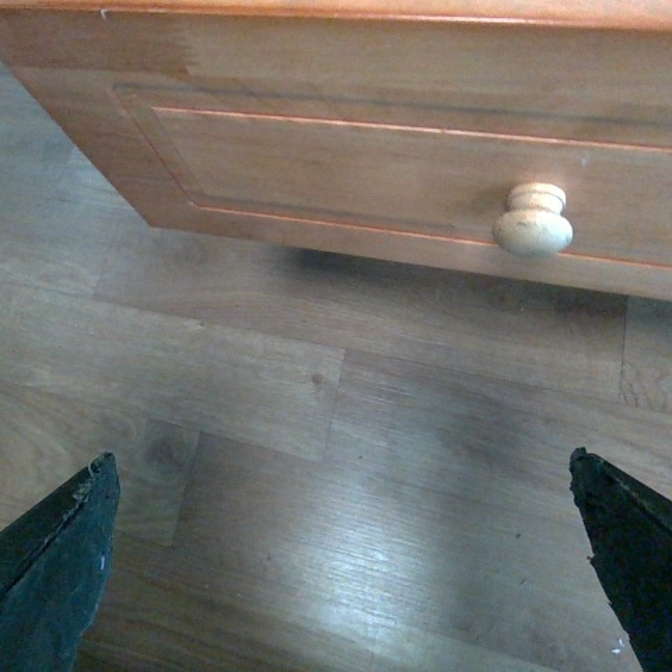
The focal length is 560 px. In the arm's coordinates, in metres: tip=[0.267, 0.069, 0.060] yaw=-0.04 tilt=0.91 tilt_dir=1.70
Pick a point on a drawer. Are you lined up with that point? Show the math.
Drawer: pixel (373, 167)
Going straight down, the gripper lands at: (399, 540)
Error right in the picture ≈ 0.008 m (measured parallel to the ground, though from here the point appears left of the landing spot)
Error up in the picture ≈ 0.112 m
Picture right, in the arm's axes = (cos(yaw), sin(yaw)) = (cos(-0.04), sin(-0.04)) = (0.999, -0.040)
Picture up, in the arm's axes = (-sin(yaw), cos(yaw)) = (0.040, 0.999)
Move = error right × picture right + error up × picture up = 0.008 × (0.999, -0.040) + 0.112 × (0.040, 0.999) = (0.012, 0.112) m
New position = tip + move = (0.267, 0.069) + (0.012, 0.112) = (0.279, 0.181) m
Length of the move = √(0.012² + 0.112²) = 0.113 m
Lined up (within 0.02 m)? 0.113 ≥ 0.02, so no
